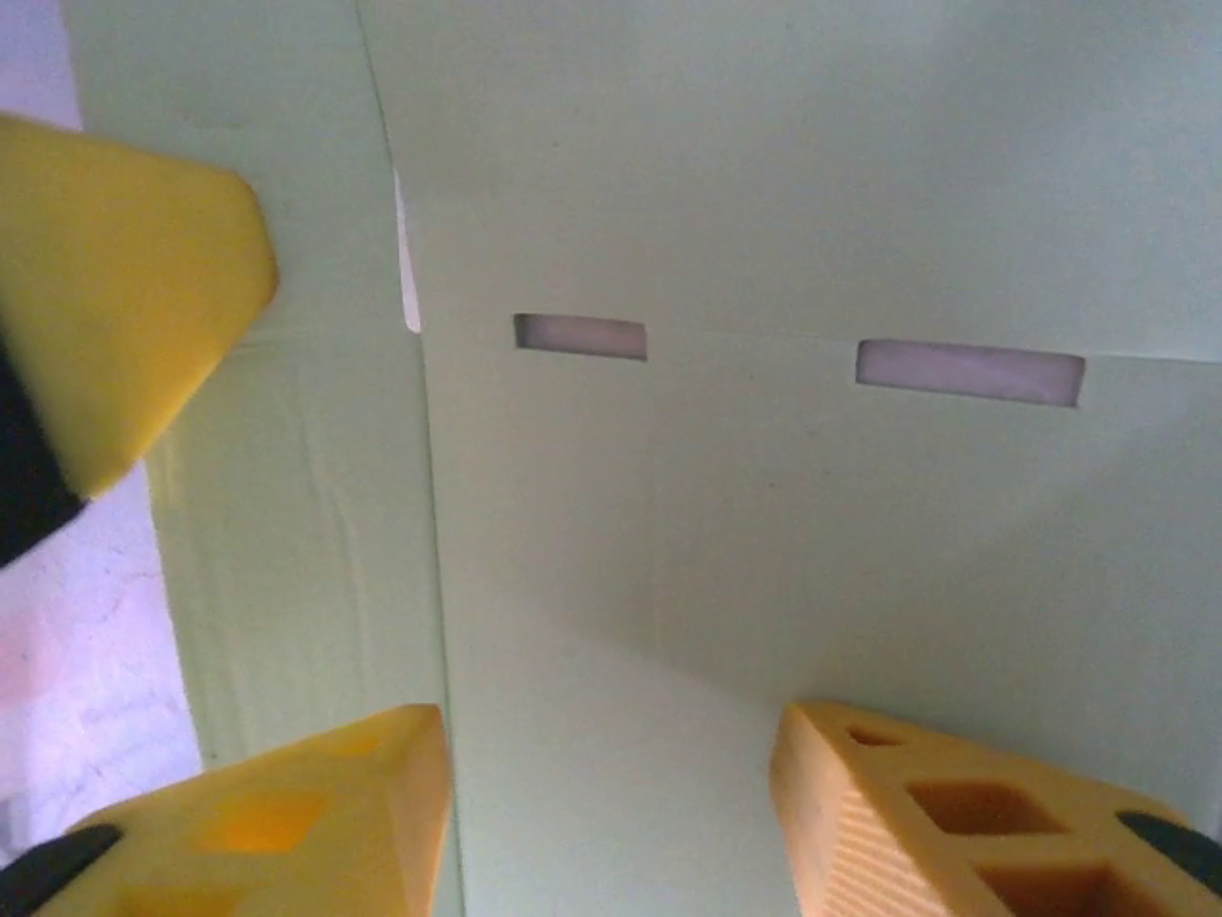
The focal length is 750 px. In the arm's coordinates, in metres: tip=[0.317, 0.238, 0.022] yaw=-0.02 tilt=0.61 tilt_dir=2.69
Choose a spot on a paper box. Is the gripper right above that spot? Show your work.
Paper box: pixel (764, 535)
Going straight down, the gripper lands at: (658, 703)
Offset right in the picture ~ 0.014 m
Offset up in the picture ~ 0.026 m
Picture right, in the arm's axes = (cos(yaw), sin(yaw)) = (cos(-0.02), sin(-0.02)) = (1.000, -0.020)
Picture up, in the arm's axes = (-sin(yaw), cos(yaw)) = (0.020, 1.000)
Move = offset right * picture right + offset up * picture up = 0.014 * (1.000, -0.020) + 0.026 * (0.020, 1.000) = (0.015, 0.026) m
Goal = tip + move = (0.317, 0.238) + (0.015, 0.026) = (0.332, 0.264) m
Distance to move = sqrt(0.015**2 + 0.026**2) = 0.030 m
Lined up (within 0.02 m)? 0.030 >= 0.02, so no
